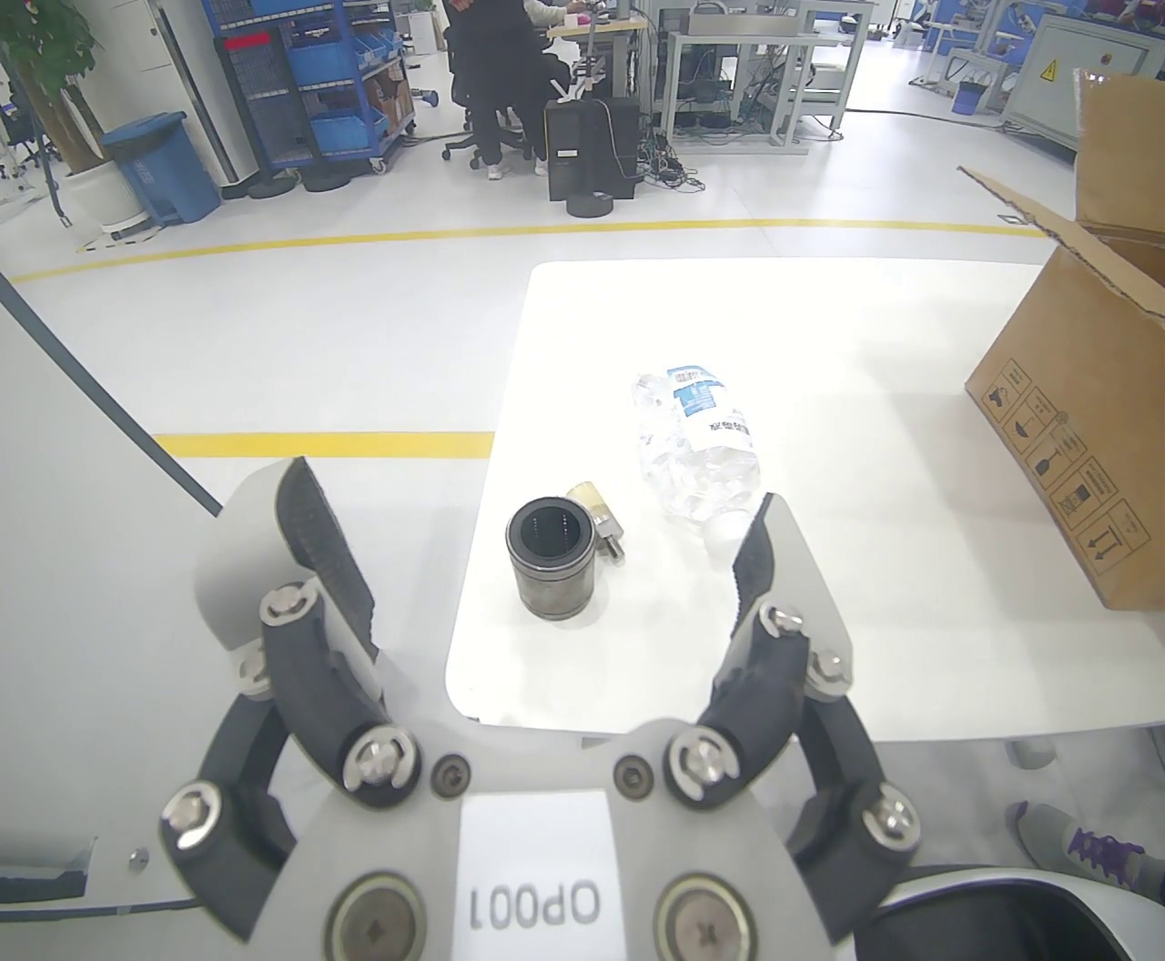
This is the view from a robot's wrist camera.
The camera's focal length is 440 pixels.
Query: Teleop here, how wide is the metal cylinder at [553, 564] so I can set the jaws? Tell me briefly.
Result: Approximately 4.7cm.
Query: I need to know which is nearer the camera, the white table at [817, 311] or the metal cylinder at [553, 564]. Answer in a sentence.
Result: The metal cylinder is the nearer one.
